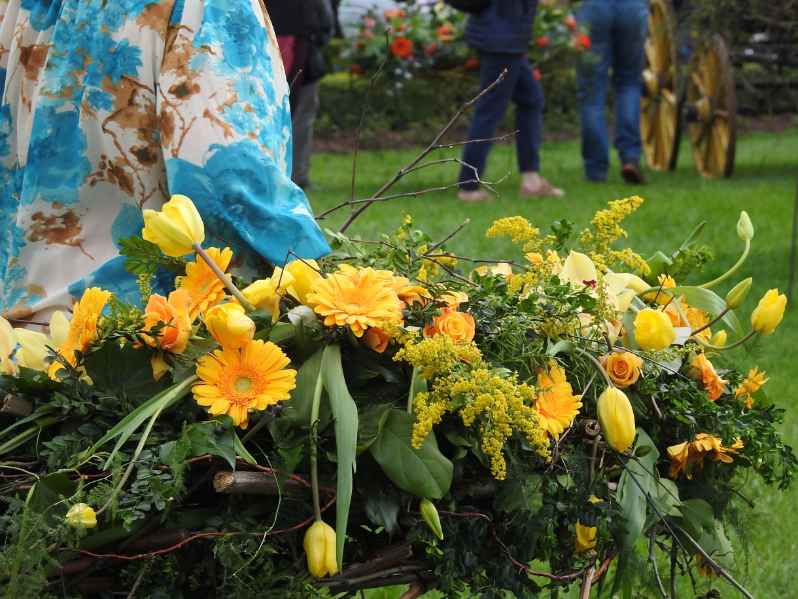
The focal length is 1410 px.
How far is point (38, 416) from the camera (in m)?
1.409
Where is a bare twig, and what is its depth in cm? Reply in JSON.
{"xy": [420, 156], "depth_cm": 155.4}
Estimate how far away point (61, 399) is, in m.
1.399
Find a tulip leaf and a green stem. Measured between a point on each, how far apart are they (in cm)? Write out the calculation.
Tulip leaf: at (341, 438), depth ≈ 138.3 cm
Green stem: at (314, 446), depth ≈ 138.9 cm
Offset in the image plane ≈ 2.9 cm
Depth offset = 138.9 - 138.3 = 0.6 cm
Straight-line distance = √(offset in the image plane² + depth offset²) = √(2.9² + 0.6²) = 3.0 cm
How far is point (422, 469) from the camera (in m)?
1.398
